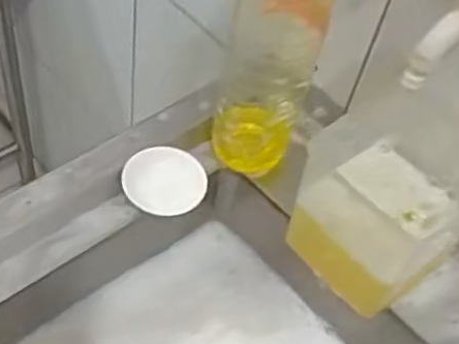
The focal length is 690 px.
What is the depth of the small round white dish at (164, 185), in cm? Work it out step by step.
Opposite edges: (120, 181), (208, 181)
Real size ≈ 9.4 cm
Apparent size = 208 - 120 = 88 px
Distance from the camera = focal length * real size / apparent size = 690 * 9.4 / 88 = 73.7 cm
